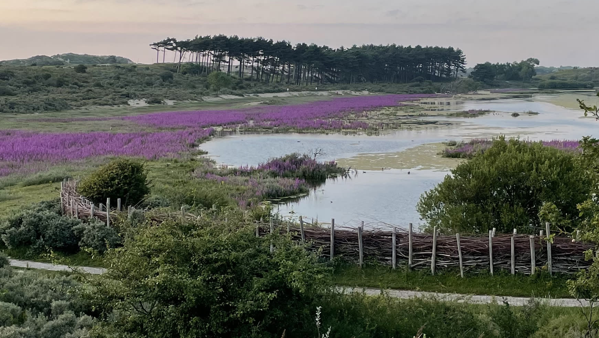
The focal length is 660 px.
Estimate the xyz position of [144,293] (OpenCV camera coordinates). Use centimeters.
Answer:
(-240, 193, 1029)

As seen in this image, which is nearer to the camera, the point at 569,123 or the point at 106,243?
the point at 106,243

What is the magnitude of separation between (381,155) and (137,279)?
29.2m

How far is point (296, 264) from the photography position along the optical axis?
35.8 ft

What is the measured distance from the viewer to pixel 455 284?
15601 millimetres

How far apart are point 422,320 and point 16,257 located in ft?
40.2

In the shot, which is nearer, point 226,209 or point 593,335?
point 593,335

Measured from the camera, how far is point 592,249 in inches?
527

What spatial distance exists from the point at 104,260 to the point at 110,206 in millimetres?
10421

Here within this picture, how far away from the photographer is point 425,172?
105 feet

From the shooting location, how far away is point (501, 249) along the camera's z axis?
627 inches

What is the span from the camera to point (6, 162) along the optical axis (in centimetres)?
3283

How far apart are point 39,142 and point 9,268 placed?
25198 millimetres

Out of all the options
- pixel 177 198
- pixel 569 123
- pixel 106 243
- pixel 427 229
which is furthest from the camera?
pixel 569 123

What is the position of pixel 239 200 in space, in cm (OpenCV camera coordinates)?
(-223, 120, 2477)

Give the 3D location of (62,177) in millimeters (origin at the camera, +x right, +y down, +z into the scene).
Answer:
(-9995, 360, 28108)

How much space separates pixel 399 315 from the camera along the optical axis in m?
12.1

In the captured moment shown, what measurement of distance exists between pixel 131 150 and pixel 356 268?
24.0m

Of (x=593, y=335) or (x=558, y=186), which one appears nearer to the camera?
(x=593, y=335)

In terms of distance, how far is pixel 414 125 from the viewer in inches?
2266

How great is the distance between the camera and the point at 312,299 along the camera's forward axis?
1131 centimetres

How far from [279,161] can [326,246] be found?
16413mm

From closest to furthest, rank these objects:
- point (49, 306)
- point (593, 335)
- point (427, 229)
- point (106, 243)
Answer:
1. point (593, 335)
2. point (49, 306)
3. point (106, 243)
4. point (427, 229)
